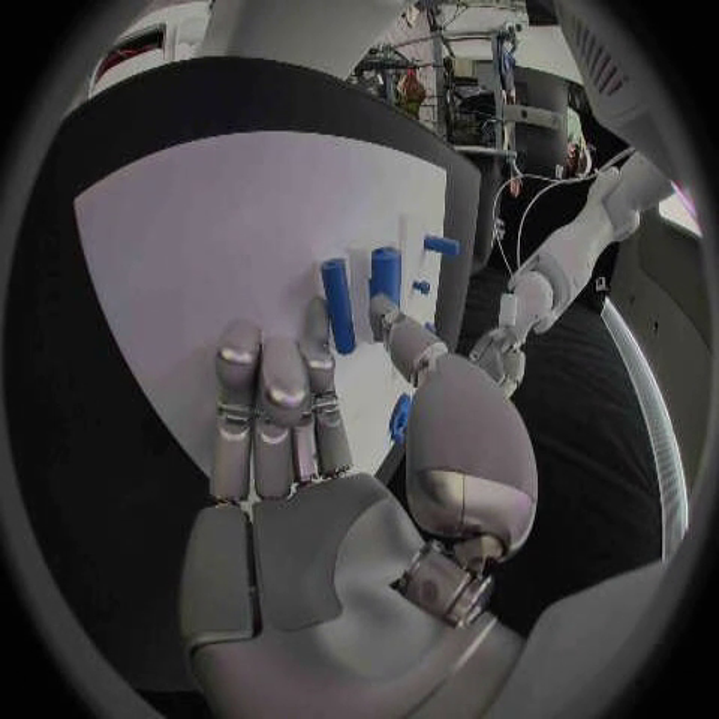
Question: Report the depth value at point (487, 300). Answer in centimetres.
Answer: 166.3

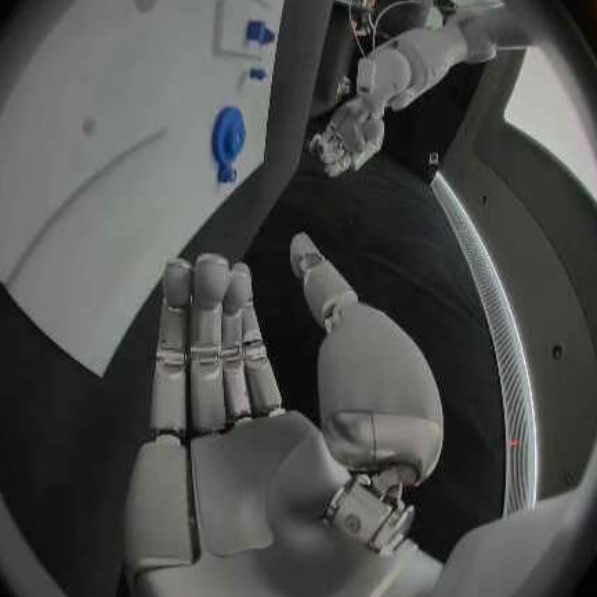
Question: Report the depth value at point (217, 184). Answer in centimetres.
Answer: 23.2

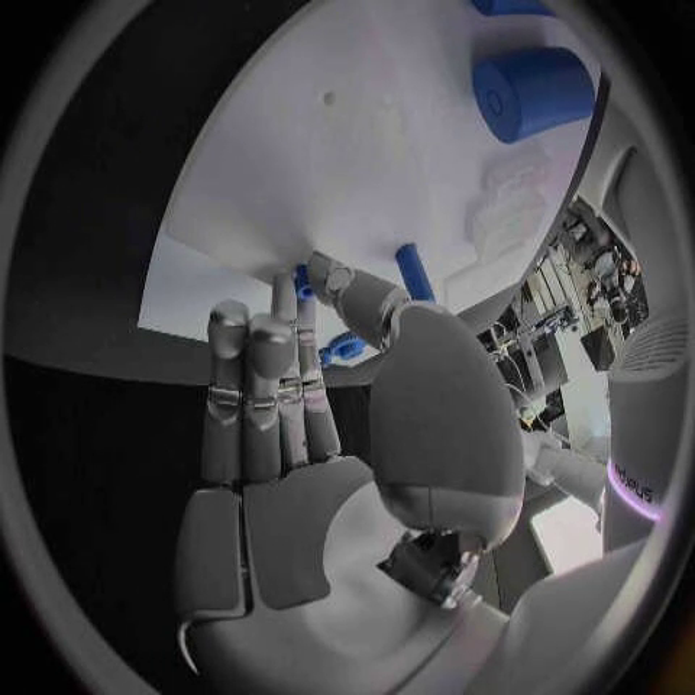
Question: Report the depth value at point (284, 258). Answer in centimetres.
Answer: 11.1

